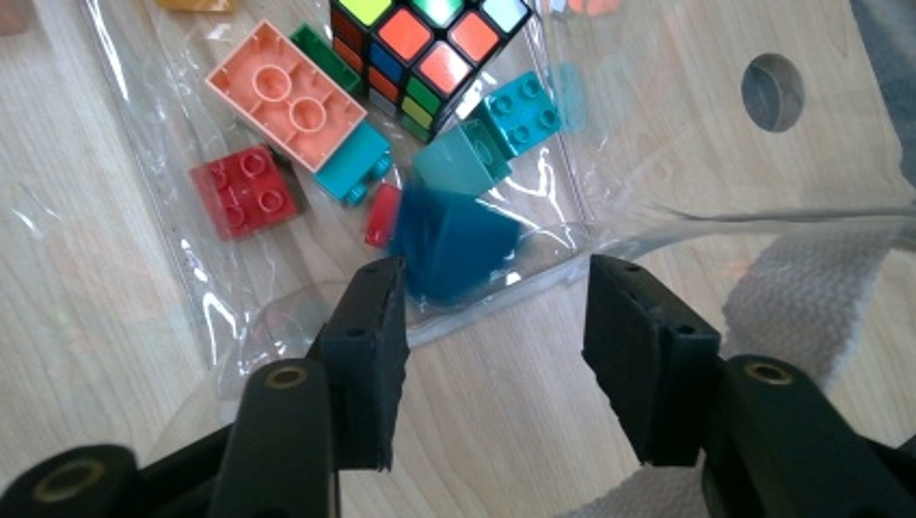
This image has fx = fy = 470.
- How do the blue block @ (454, 253) and the salmon two-stud brick @ (288, 98) compare, which is closer to the camera?
- the salmon two-stud brick
- Which is closer to where the photo was taken from, the teal studded brick @ (523, 113) or the red brick @ (245, 193)?
- the red brick
- how wide would u say the salmon two-stud brick @ (288, 98) is
A rough figure will do. Spell it out.
- three centimetres
- Looking at the picture, what's the actual width of the red brick @ (245, 193)? A rough figure will do. Spell it out.
- three centimetres
